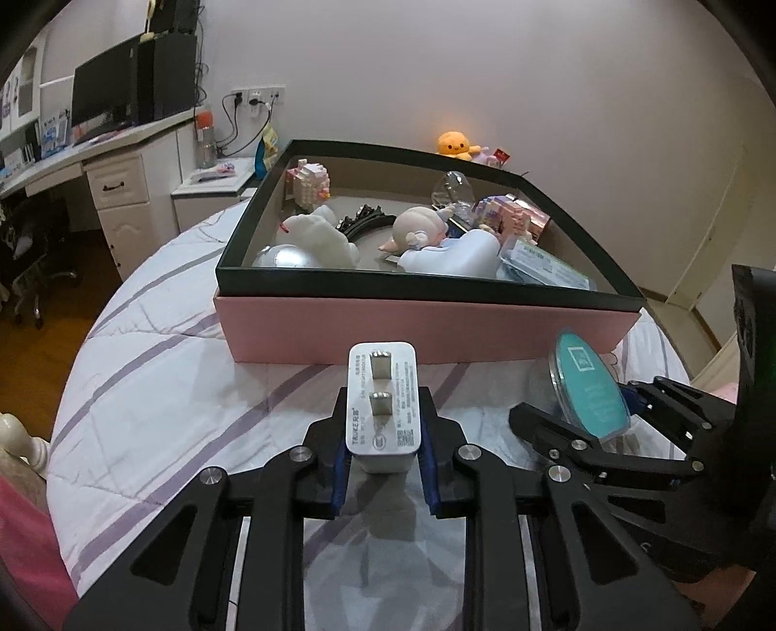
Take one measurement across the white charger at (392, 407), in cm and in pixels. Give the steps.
Real size ≈ 2.3 cm
Endpoints: (347, 407), (419, 407)
Size in the image = 419 − 347 = 72 px
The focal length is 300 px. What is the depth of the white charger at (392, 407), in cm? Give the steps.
Depth = focal length × real size ÷ size in the image = 300 × 2.3 ÷ 72 = 9.6 cm
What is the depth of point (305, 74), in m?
0.908
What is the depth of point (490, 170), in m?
0.311
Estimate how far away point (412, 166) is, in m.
0.300
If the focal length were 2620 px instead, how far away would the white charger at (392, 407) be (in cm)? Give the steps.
Depth = focal length × real size ÷ size in the image = 2620 × 2.3 ÷ 72 = 83.7 cm
